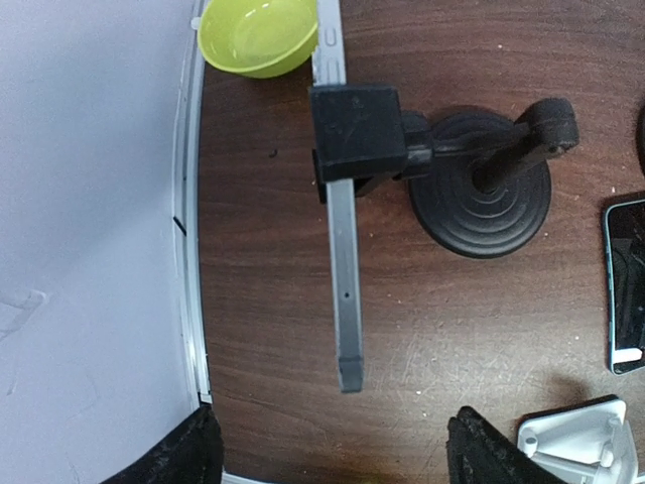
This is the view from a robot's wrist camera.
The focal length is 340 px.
- Estimate the camera's range to the surface at (232, 161). Measure in millimetres. Roughly is fine.
- It's 285mm away.
- Checking: how far is the surface at (208, 168) from the surface at (232, 161)? Measure in millimetres. Roughly is fine.
- About 26mm apart.
- Which of these is closer to the viewer: the surface at (83, 202) or the surface at (208, 168)?
- It looks like the surface at (83, 202) is nearer.
- Say whether the surface at (559, 57) sits closer to the lens than the surface at (177, 22) does.
- yes
- How much distance lies between the surface at (559, 57) and the surface at (410, 397), point to point? Measure in millimetres. Roughly is fine.
- Just about 320mm.
- what depth is the surface at (410, 397) at
Measure in millimetres. Roughly is fine.
- 259mm from the camera.
- What's the depth of the surface at (301, 21) in this frame? Measure in millimetres. Roughly is fine.
- I'd estimate 251mm.
- need distance the surface at (301, 21) to the surface at (83, 202)
Measure in millimetres. Roughly is fine.
- It's about 244mm.
